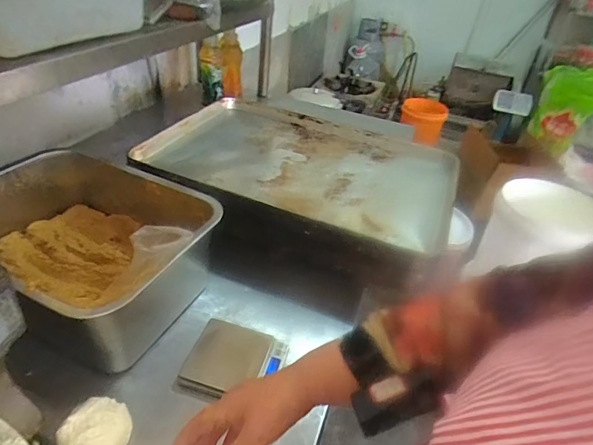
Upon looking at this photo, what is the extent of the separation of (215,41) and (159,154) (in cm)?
51.4

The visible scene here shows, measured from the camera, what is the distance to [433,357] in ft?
1.14

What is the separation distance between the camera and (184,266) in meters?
0.61

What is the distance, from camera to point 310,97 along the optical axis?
2043 mm

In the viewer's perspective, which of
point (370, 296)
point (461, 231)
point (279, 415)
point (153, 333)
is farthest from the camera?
point (461, 231)

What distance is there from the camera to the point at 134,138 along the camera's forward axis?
1.04 m

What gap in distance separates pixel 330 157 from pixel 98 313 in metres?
0.59

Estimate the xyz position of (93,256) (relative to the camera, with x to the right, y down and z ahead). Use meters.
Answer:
(-0.316, 0.053, 0.621)

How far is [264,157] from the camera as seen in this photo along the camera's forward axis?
0.88 meters

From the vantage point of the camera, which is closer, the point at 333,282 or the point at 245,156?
the point at 333,282

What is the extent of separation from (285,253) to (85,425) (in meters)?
0.38

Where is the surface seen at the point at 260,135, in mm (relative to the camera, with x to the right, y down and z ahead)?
(-88, -210, 971)

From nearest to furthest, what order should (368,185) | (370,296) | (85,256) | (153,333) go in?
1. (153,333)
2. (85,256)
3. (370,296)
4. (368,185)

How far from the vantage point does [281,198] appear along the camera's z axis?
0.75 metres

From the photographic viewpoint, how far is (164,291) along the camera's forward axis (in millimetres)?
584

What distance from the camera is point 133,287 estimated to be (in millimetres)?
443

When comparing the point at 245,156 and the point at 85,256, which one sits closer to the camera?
the point at 85,256

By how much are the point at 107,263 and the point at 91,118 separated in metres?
0.65

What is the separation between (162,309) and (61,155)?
11.82 inches

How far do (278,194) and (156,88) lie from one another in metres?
0.74

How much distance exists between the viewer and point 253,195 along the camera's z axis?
2.487 feet

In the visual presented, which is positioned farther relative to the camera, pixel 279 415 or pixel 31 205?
pixel 31 205

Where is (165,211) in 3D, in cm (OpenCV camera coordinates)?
(-21.4, -1.9, 65.5)
